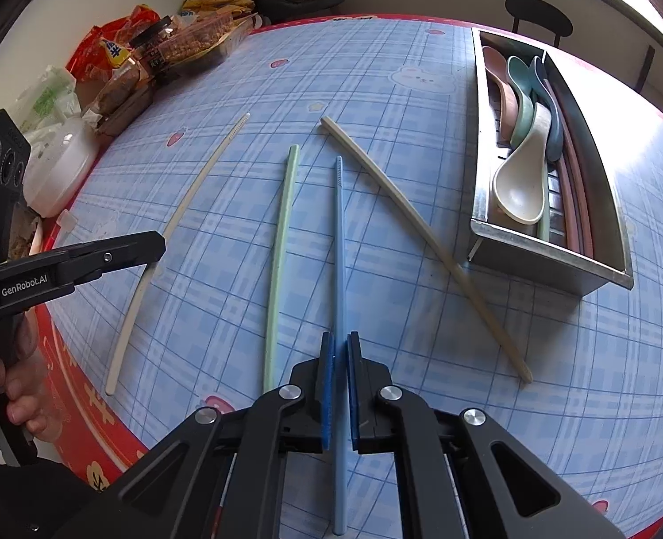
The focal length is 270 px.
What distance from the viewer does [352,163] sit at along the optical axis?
176mm

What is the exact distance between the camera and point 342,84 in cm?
22.2

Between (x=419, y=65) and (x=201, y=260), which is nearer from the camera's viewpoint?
(x=201, y=260)

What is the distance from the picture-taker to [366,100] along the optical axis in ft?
0.67

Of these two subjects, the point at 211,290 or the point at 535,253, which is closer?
the point at 535,253

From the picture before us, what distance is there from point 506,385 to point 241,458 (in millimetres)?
121

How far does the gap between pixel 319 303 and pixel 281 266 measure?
0.102ft

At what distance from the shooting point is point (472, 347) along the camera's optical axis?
0.384 ft

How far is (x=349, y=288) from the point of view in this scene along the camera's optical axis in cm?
14.3

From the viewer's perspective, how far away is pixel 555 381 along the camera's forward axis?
0.320ft

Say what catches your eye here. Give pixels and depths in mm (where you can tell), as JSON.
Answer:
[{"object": "beige chopstick", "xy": [418, 218], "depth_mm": 143}, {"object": "green chopstick", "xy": [280, 241], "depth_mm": 156}, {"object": "metal tray", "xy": [605, 196]}, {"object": "white container", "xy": [56, 166]}, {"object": "blue chopstick", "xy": [339, 241], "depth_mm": 153}]

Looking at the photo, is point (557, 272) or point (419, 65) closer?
point (557, 272)

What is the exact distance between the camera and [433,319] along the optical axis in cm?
12.7

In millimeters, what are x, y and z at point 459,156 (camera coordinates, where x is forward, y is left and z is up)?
(161, -88, 78)

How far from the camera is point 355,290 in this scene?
0.14 metres

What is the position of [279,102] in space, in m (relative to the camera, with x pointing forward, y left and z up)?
(0.229, 0.052, 0.165)

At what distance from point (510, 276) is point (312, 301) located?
4.34 inches

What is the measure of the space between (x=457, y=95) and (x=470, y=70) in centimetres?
6.7
